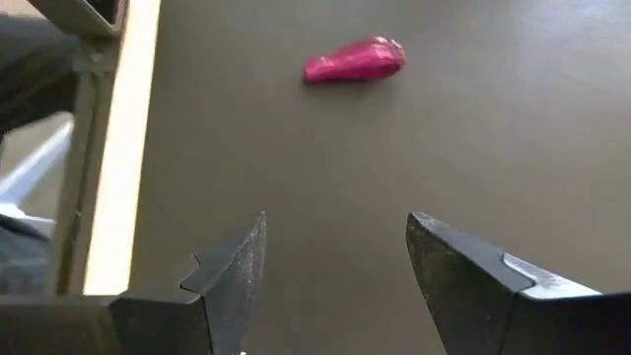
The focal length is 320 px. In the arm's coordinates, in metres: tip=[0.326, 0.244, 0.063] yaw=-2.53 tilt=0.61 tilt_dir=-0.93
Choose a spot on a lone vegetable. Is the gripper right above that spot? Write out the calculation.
Lone vegetable: at (356, 59)
Spot straight below the gripper: (336, 244)
Gap right in the picture ≈ 0.012 m
Gap up in the picture ≈ 0.106 m
Picture right, in the arm's axes = (cos(yaw), sin(yaw)) = (cos(-2.53), sin(-2.53)) = (-0.819, -0.574)
Picture up, in the arm's axes = (-sin(yaw), cos(yaw)) = (0.574, -0.819)
Move = gap right × picture right + gap up × picture up = 0.012 × (-0.819, -0.574) + 0.106 × (0.574, -0.819) = (0.051, -0.094) m
Target = tip + move = (0.326, 0.244) + (0.051, -0.094) = (0.377, 0.150) m
Distance to move = √(0.051² + (-0.094)²) = 0.107 m
Lined up (within 0.02 m)? 0.107 ≥ 0.02, so no
